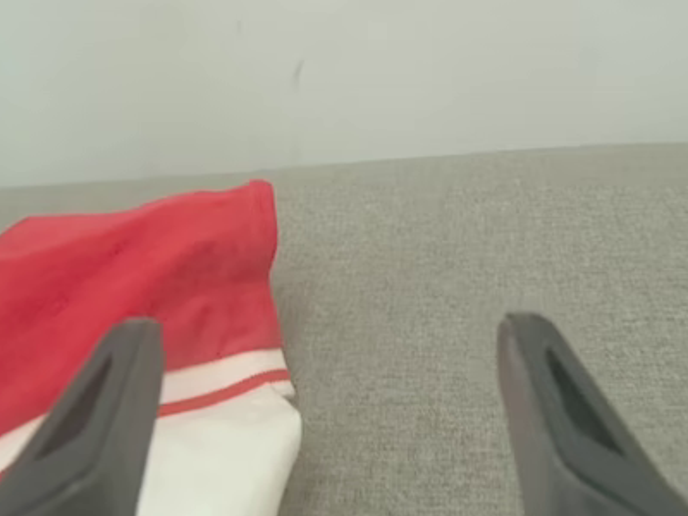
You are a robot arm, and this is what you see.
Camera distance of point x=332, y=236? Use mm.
Approx. 343 millimeters

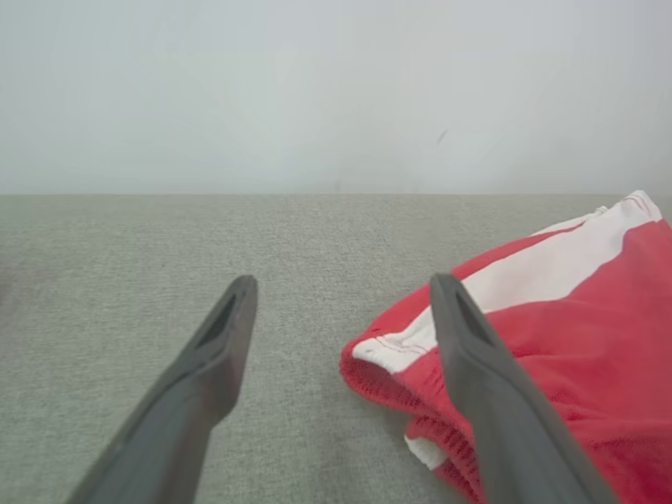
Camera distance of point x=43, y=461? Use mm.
Approx. 147 millimeters

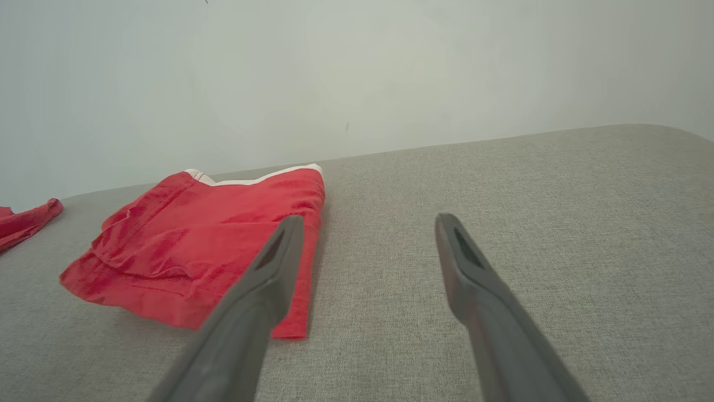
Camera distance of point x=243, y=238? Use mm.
Approx. 226 millimeters

